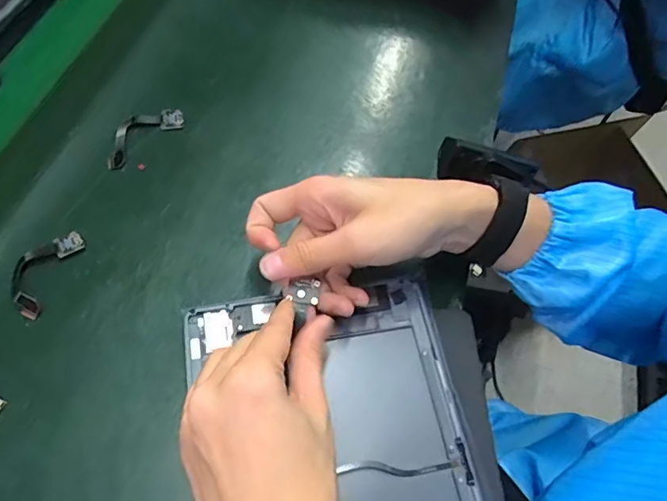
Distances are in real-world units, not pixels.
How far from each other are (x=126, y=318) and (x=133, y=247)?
60 mm

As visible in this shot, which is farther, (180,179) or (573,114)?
(573,114)

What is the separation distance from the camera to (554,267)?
0.335 metres

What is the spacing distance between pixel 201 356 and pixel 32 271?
142 millimetres

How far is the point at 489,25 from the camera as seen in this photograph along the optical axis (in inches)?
22.25

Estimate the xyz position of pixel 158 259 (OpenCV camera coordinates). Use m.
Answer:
(-0.135, 0.007, 0.374)

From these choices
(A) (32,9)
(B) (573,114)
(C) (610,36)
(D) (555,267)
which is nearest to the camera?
(D) (555,267)

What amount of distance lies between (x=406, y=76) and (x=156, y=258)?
295 millimetres

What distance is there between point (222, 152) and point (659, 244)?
347mm

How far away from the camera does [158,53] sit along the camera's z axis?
0.472 metres

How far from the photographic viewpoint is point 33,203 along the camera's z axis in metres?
0.384

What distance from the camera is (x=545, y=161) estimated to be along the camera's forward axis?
1097 millimetres

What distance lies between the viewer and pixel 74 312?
1.132 feet

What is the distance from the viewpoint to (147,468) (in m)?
0.292

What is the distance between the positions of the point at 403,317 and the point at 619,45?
0.660 meters

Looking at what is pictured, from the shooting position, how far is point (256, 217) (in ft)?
1.077

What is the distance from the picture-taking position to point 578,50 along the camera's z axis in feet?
2.504

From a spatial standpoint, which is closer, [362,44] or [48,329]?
[48,329]

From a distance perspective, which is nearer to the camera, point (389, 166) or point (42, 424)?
point (42, 424)

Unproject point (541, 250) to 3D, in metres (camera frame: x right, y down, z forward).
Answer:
(0.143, 0.000, 0.336)

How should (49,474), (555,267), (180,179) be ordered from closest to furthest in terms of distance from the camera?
(49,474) → (555,267) → (180,179)

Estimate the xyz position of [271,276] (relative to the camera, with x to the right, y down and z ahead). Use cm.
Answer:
(-3.9, 1.7, 31.0)

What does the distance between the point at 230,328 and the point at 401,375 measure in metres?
0.126
